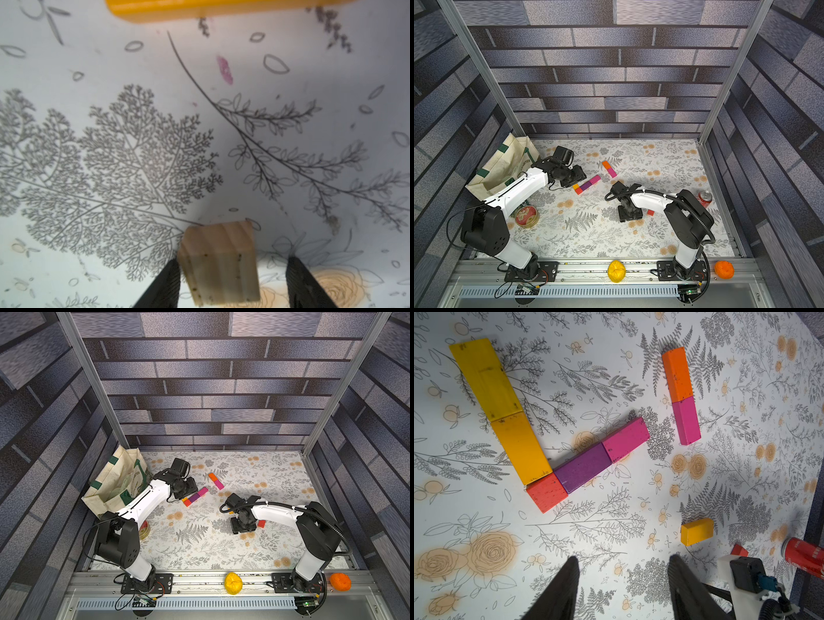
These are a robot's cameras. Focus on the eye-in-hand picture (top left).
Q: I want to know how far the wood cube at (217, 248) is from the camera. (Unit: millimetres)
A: 79 mm from the camera.
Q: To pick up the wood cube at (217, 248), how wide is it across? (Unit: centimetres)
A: It measures about 3.1 cm.
